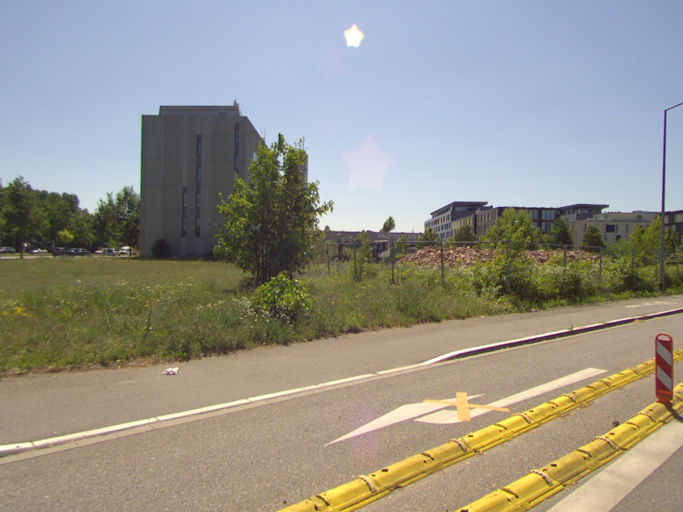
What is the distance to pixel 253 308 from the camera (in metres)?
8.92

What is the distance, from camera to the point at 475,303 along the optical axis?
42.6ft

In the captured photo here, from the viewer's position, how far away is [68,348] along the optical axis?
647 centimetres

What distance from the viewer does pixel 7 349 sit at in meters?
6.35

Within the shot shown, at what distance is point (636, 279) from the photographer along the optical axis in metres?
21.2

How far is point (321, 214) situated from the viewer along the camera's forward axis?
55.4 feet

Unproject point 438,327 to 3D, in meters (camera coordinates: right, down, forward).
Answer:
(1.99, 1.42, 9.99)

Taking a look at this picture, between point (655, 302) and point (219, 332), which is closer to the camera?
point (219, 332)

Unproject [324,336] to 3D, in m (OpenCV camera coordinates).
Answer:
(-0.32, 1.39, 8.69)

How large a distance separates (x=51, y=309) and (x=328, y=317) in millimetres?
5668

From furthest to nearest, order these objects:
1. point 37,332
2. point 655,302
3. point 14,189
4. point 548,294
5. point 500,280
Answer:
point 14,189
point 655,302
point 548,294
point 500,280
point 37,332

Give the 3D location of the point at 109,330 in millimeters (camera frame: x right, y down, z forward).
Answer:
(-3892, 1197, 7963)

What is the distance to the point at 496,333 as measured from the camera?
9.40 m

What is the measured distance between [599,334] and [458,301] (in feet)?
10.9

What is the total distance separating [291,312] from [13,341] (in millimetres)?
4349

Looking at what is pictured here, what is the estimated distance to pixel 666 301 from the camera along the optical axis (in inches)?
708

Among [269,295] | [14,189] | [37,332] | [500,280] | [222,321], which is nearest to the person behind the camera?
[37,332]

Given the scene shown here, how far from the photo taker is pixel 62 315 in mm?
8453

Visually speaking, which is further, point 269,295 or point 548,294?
point 548,294

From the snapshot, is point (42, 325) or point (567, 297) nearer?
point (42, 325)

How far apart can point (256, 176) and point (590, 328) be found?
455 inches

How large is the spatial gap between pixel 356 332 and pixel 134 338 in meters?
3.92

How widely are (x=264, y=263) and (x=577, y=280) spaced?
11141 millimetres
